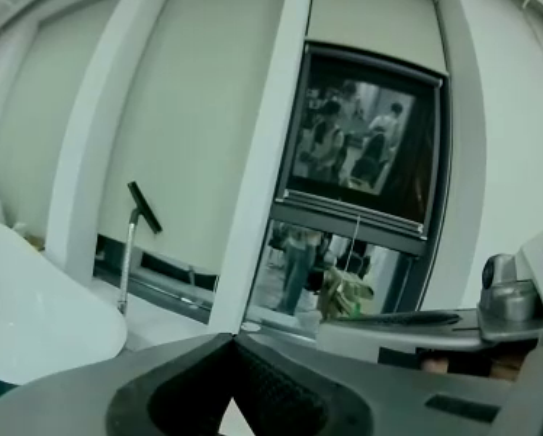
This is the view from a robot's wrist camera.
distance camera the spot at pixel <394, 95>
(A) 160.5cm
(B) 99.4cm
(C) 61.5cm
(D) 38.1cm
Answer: B
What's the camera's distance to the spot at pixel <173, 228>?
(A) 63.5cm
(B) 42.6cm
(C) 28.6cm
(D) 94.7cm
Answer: D
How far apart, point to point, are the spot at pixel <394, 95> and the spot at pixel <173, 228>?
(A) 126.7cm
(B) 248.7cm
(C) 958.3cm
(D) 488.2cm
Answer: A
